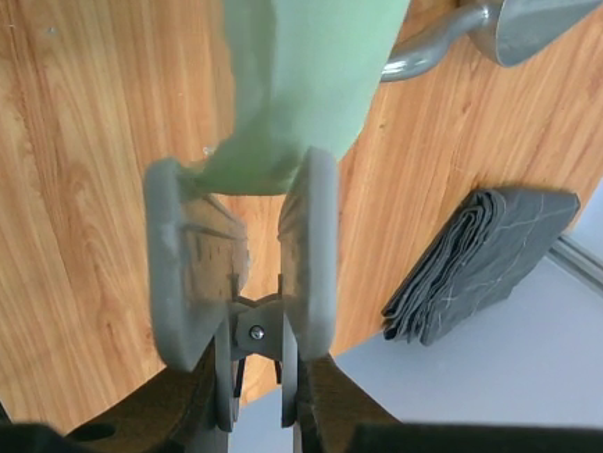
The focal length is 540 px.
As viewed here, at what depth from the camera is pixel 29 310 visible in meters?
0.289

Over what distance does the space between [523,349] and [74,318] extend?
0.543m

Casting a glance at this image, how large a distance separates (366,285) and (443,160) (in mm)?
132

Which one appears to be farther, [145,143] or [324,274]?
[145,143]

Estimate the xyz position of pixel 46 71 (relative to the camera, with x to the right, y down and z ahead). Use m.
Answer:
(-0.106, -0.064, 0.224)

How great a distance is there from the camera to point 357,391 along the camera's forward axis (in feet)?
0.305

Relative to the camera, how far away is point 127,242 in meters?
0.303

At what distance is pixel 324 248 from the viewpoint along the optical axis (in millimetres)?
81

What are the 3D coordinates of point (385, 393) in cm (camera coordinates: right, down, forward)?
(9.2, 18.3, 58.1)

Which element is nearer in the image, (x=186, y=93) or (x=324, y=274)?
(x=324, y=274)

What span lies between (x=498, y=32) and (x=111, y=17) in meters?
0.216

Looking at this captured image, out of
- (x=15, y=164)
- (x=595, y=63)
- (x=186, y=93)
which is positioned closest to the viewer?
(x=15, y=164)

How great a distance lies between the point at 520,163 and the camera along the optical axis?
0.538m

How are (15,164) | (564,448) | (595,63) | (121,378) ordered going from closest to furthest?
(564,448) < (15,164) < (121,378) < (595,63)

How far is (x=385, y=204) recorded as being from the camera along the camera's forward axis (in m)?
0.440

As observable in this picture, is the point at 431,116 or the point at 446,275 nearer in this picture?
the point at 431,116

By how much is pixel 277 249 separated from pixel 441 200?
0.180m

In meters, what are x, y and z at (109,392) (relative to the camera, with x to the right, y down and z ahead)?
(-0.136, 0.117, 0.371)

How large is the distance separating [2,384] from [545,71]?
0.467 m

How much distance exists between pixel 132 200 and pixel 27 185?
0.055m

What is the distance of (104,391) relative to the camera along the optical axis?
0.367 metres

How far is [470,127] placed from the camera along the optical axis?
1.463ft

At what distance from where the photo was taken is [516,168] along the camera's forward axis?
0.541 metres
